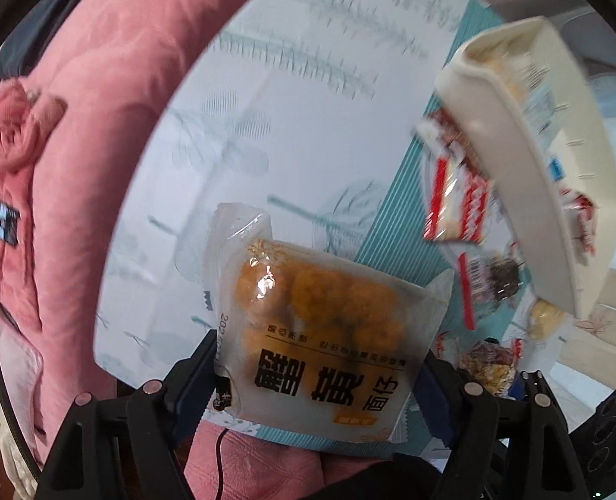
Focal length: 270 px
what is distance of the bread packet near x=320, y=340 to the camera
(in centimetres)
around 7.8 centimetres
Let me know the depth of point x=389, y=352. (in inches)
around 3.2 inches
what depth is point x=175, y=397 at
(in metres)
around 0.061 metres
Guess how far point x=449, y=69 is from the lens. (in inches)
around 5.9 inches
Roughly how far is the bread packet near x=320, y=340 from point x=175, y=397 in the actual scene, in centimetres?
around 4.8 centimetres
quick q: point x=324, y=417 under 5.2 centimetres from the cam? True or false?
false
